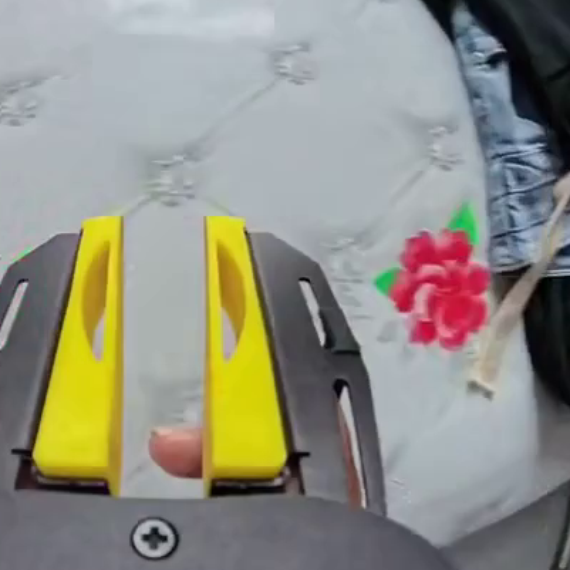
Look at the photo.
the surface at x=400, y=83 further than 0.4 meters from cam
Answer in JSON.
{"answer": false}
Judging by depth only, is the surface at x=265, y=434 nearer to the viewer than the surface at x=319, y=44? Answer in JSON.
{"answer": true}
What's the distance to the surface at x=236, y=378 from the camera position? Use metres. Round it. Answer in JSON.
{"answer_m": 0.08}
